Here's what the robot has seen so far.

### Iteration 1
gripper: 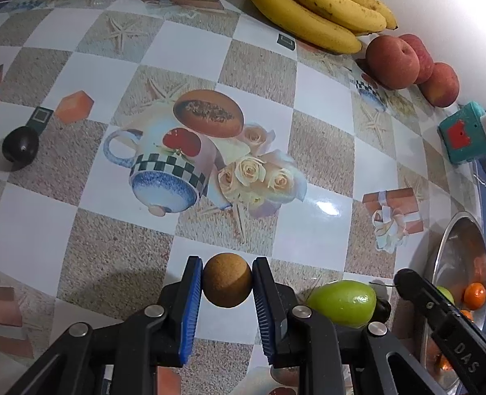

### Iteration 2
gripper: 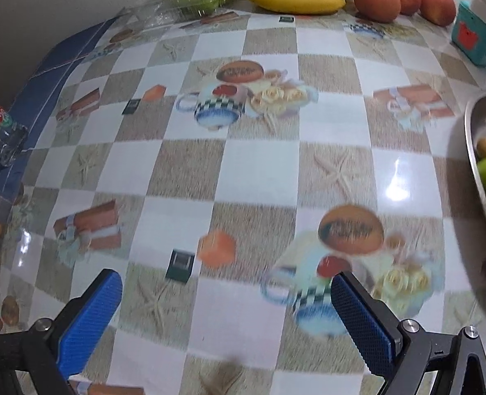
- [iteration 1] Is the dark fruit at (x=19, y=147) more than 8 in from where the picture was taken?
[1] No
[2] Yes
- [1] No
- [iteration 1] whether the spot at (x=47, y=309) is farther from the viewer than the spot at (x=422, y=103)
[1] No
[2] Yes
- [1] No
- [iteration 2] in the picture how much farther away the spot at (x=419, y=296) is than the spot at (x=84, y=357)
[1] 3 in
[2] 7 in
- [1] 3 in
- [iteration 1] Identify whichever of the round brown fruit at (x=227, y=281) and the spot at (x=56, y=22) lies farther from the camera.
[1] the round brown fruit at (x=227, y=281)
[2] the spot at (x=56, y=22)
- [2] the spot at (x=56, y=22)
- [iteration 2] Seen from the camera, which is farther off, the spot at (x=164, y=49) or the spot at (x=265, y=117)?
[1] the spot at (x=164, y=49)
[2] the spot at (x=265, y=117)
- [1] the spot at (x=164, y=49)
